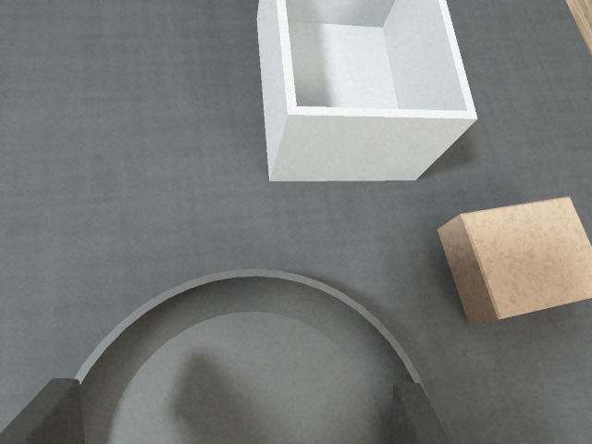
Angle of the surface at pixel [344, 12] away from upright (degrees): 0
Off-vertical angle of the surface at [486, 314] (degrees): 0
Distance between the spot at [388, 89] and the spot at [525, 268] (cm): 9.9
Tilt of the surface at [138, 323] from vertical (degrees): 10
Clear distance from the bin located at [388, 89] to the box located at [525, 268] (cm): 2.4
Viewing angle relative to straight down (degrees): 22
